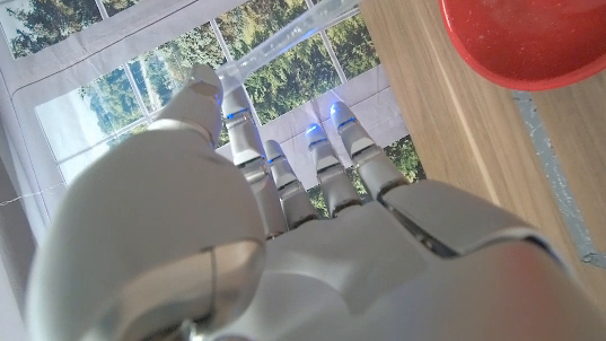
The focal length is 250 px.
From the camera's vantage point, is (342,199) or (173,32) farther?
(173,32)

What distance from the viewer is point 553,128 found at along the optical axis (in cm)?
24.6

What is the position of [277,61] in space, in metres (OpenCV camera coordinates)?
(-0.054, -0.208, 0.518)

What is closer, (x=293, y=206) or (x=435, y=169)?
(x=293, y=206)

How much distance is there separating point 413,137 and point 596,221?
29.8 centimetres

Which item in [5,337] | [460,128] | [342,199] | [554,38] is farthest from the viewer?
[5,337]

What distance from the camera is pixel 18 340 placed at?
462 millimetres

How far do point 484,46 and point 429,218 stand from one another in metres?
0.243

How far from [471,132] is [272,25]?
0.410 m

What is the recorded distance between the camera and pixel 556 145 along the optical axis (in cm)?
24.9

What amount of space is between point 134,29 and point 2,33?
266 mm

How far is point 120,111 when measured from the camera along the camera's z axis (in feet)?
1.657

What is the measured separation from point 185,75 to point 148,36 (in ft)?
0.349

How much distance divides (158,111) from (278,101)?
0.801 feet

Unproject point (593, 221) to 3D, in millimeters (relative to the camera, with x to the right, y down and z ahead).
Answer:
(278, 45, 247)

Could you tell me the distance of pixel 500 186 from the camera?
13.51 inches

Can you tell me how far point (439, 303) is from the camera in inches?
1.93

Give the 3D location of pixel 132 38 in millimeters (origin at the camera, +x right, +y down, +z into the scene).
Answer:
(-351, -249, 509)

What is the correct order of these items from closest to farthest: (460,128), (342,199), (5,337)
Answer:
(342,199) → (460,128) → (5,337)

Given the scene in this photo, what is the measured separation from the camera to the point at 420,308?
0.049 m

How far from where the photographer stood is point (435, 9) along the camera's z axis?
0.328 m

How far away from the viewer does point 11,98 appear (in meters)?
0.498

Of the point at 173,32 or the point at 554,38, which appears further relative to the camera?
the point at 173,32
